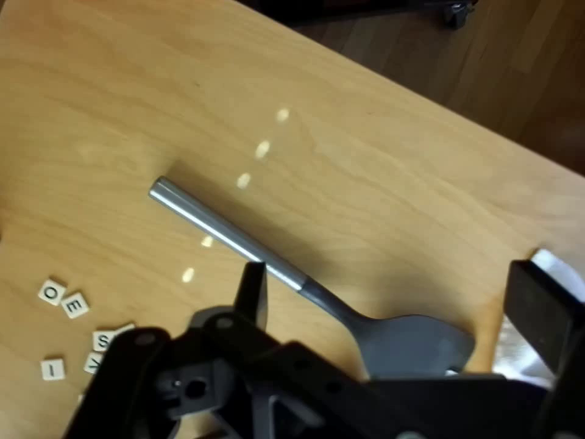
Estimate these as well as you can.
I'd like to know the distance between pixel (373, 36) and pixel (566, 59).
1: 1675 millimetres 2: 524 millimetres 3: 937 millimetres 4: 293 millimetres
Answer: 2
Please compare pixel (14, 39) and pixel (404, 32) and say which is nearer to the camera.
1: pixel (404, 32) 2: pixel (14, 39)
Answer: 2
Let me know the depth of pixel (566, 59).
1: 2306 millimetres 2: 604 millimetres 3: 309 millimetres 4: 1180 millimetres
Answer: 4
